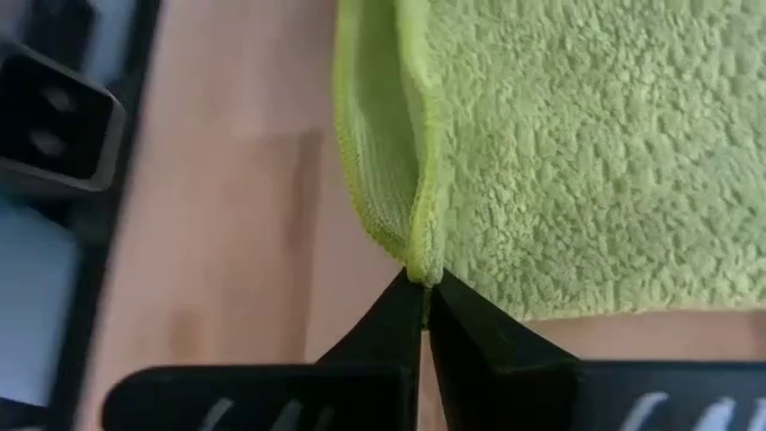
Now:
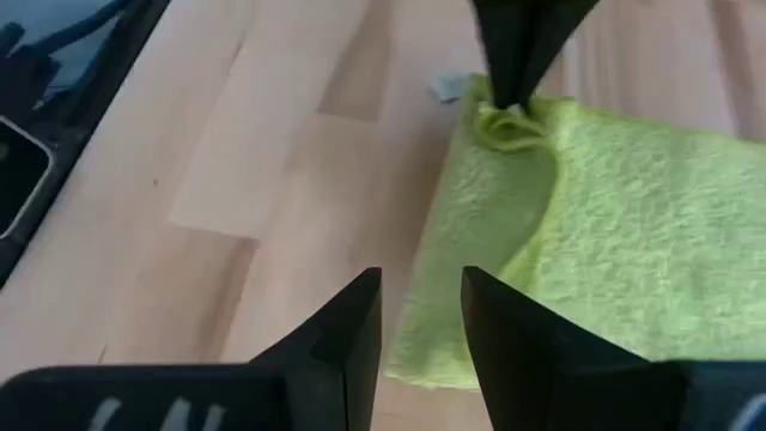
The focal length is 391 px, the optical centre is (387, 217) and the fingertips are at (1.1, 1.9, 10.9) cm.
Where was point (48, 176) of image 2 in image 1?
[115, 116]
